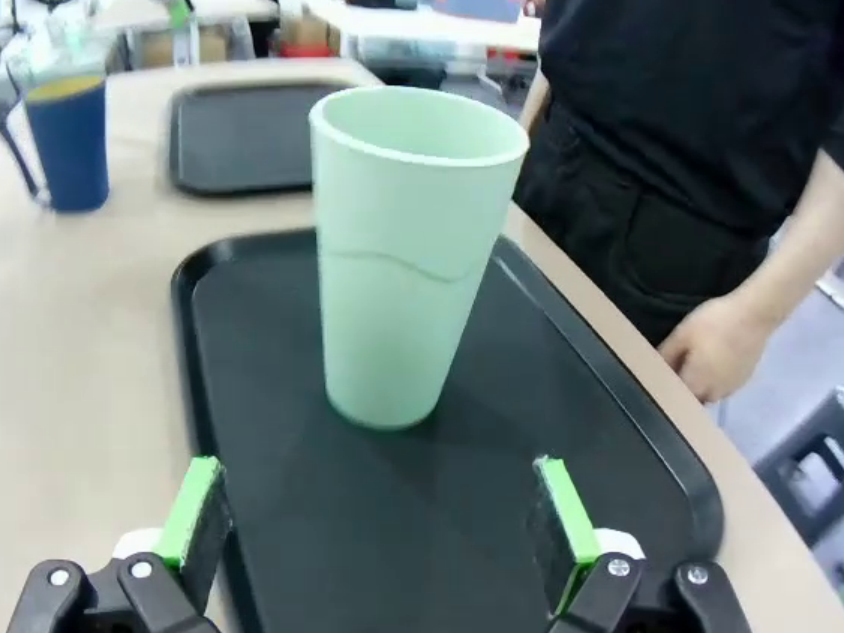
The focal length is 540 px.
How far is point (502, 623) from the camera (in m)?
0.213
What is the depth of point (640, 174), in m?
0.439
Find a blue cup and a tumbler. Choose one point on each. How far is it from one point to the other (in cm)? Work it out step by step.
Blue cup: pixel (68, 138), depth ≈ 38.3 cm
Tumbler: pixel (413, 252), depth ≈ 21.3 cm
Difference across the image ≈ 29.9 cm
Depth difference = 38.3 − 21.3 = 17.0 cm
Distance = √(difference across the image² + depth difference²) = √(29.9² + 17.0²) = 34.4 cm
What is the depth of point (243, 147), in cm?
56.1
